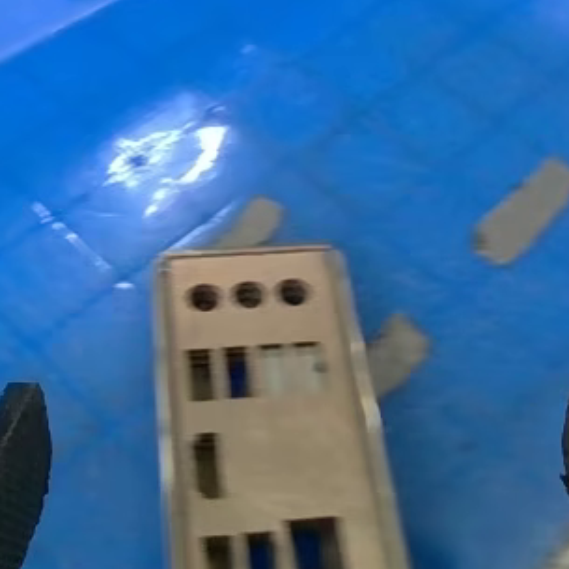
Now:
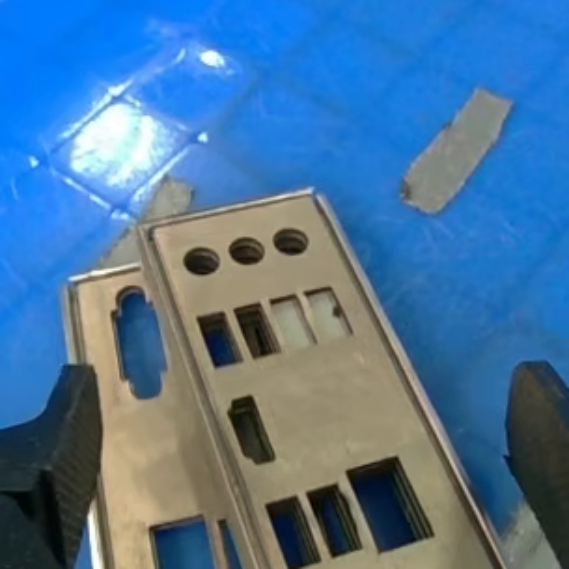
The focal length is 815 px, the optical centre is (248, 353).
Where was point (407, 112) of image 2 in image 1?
[483, 170]
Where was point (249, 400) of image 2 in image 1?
moved
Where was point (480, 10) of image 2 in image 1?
[556, 84]
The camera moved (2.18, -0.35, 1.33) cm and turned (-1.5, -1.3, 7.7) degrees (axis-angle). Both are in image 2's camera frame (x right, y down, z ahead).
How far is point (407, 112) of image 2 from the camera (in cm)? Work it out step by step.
In image 1: (483, 170)
Lens distortion: small
Without the rotation = (483, 170) rotated by (1.5, 1.3, -7.7) degrees = (476, 115)
Parallax in x = 476 − 407 = 69 px
Pixels from centre = 476 − 248 = 228 px
Depth = (focal length × move right − pixels from centre × move ahead) / parallax = (815 × 2.18 − 228 × 1.33) / 69 = (1776.7 − 303.24) / 69 = 1473.46 / 69 = 21.4 cm
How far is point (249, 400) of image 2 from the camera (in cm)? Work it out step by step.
In image 1: it moved, so can't triangulate
Depth by eye ≈ 16.4 cm
